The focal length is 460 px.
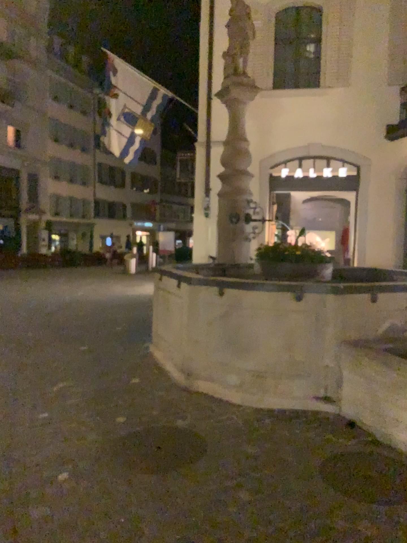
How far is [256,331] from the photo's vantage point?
13.5 ft

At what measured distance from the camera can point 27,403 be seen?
4152mm

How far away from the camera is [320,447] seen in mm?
3268

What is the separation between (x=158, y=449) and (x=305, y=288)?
1.80 meters

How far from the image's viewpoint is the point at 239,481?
2.86 meters

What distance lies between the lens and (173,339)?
4676 millimetres

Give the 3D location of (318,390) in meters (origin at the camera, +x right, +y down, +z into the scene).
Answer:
(1.01, 1.09, 4.00)

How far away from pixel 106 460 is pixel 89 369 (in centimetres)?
188

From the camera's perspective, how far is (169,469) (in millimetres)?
3010

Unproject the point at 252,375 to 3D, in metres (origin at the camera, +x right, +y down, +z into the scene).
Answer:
(0.45, 0.99, 4.13)

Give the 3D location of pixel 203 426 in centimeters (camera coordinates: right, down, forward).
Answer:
(1, 128, 362)

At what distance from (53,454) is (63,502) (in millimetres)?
626

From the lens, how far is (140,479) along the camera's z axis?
289cm

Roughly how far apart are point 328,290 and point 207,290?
114 centimetres

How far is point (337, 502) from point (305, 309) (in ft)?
5.55

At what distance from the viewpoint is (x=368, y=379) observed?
3.50m

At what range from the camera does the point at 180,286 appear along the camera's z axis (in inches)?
183

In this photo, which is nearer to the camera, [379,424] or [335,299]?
[379,424]

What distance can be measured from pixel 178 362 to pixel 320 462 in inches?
75.3
